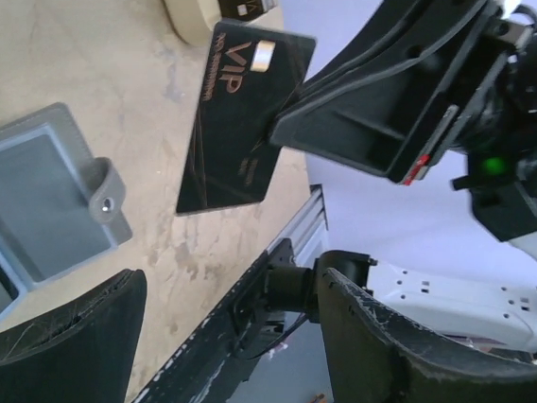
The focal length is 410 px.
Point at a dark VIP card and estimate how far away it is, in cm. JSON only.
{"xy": [258, 61], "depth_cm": 16.3}
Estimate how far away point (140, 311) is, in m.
0.14
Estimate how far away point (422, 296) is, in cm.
46.7
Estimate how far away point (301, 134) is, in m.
0.19
